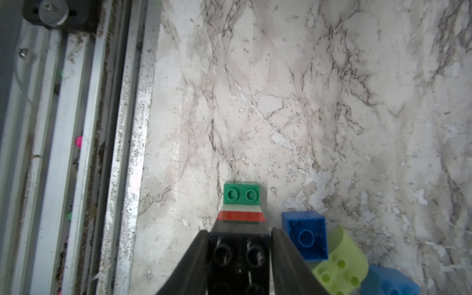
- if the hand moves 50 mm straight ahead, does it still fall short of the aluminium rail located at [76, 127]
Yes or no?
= Yes
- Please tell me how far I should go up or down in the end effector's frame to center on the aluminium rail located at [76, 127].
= Up: 28 mm
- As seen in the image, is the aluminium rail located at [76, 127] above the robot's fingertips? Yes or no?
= Yes
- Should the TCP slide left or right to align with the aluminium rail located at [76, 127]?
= left
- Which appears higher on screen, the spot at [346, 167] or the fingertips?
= The spot at [346, 167]
